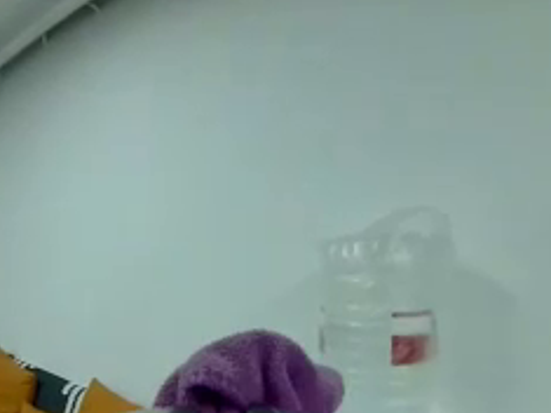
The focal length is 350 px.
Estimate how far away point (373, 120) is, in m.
1.051
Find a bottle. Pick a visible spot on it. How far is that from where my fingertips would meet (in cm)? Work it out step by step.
Where the fingertips would meet: pixel (209, 401), depth ≈ 10.7 cm
Bottle: pixel (383, 278), depth ≈ 66.5 cm
Forward = object depth − fingertip depth = 66.5 − 10.7 = 55.8 cm
Right of the fingertips ≈ 30.7 cm
Down from the fingertips ≈ 3.2 cm
Total distance = √(forward² + right² + down²) = √(55.8² + 30.7² + 3.2²) = 63.8 cm
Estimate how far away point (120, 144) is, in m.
1.655
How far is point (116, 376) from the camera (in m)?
1.508
